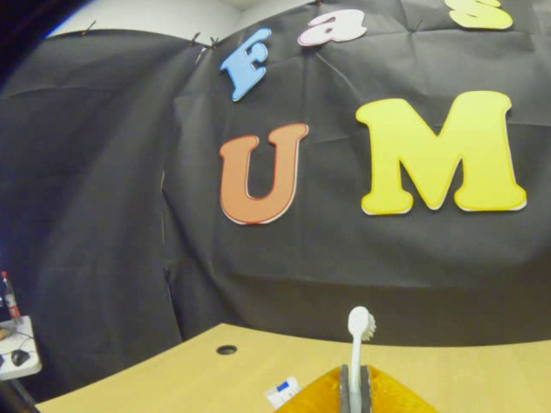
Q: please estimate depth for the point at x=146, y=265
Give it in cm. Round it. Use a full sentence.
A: From the lens, the point at x=146, y=265 is about 80cm away.
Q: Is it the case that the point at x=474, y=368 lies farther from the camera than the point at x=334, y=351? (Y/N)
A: N
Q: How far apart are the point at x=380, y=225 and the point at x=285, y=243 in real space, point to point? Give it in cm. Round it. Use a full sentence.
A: A straight line from the point at x=380, y=225 to the point at x=285, y=243 would be 25cm long.
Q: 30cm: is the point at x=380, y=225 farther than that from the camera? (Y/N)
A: Y
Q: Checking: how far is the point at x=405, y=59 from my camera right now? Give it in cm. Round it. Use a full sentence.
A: The distance from the camera to the point at x=405, y=59 is 57cm.
